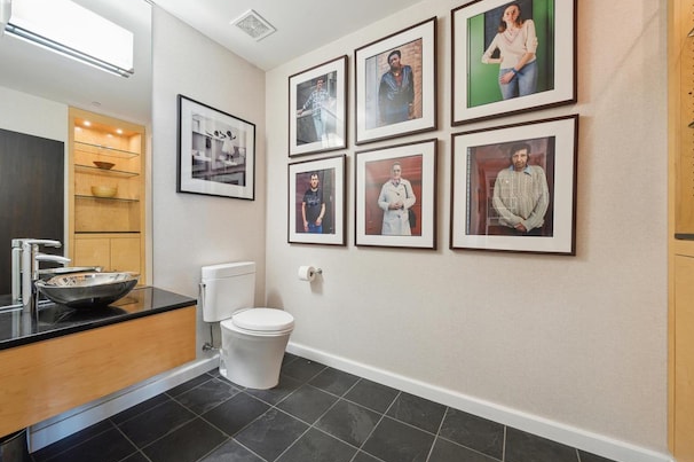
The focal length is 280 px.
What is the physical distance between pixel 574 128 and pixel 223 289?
2.30m

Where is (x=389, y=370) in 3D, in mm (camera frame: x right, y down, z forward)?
(293, 964, 1953)

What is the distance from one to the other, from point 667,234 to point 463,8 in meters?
1.54

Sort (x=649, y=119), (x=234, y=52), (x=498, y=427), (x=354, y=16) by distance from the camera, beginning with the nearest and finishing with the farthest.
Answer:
(x=649, y=119), (x=498, y=427), (x=354, y=16), (x=234, y=52)

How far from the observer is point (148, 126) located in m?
1.73

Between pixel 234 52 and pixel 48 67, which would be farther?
pixel 234 52

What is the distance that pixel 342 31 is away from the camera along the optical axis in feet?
6.64

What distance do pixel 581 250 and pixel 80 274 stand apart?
8.35 feet

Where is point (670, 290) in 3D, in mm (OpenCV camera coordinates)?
(1390, 255, 1247)

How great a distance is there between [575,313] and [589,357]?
21 centimetres

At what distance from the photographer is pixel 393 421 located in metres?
1.60

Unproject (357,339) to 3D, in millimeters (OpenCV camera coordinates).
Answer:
(76, 803, 2078)

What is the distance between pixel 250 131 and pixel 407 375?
7.39 feet

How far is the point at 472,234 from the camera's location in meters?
1.64

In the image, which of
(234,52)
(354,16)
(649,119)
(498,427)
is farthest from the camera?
(234,52)

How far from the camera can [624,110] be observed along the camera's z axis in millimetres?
1318

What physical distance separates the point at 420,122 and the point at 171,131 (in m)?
1.68

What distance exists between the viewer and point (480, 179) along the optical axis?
1.61 m

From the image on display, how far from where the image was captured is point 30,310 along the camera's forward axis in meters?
1.15

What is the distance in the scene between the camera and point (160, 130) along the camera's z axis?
1801mm

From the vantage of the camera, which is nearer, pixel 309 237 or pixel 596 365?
pixel 596 365

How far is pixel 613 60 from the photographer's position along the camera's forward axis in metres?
1.33

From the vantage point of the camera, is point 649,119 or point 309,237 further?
point 309,237
